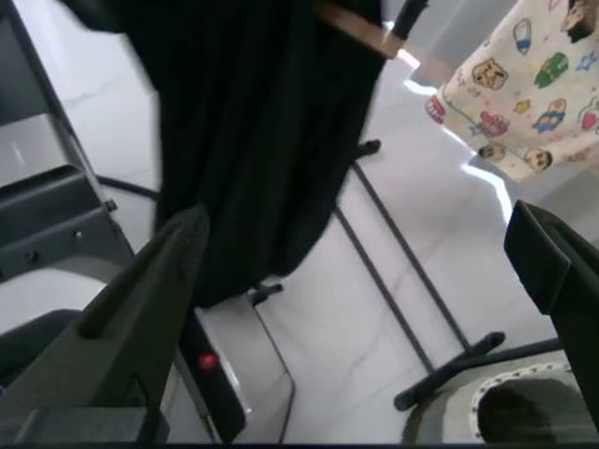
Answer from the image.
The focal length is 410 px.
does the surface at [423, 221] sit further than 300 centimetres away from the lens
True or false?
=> False
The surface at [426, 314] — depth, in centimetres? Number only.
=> 111.7
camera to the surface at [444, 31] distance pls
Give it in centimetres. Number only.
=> 148.7
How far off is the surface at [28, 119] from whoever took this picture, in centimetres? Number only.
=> 31.7
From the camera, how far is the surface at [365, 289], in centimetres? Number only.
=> 110.7
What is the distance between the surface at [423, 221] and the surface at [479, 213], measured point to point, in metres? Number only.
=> 0.219
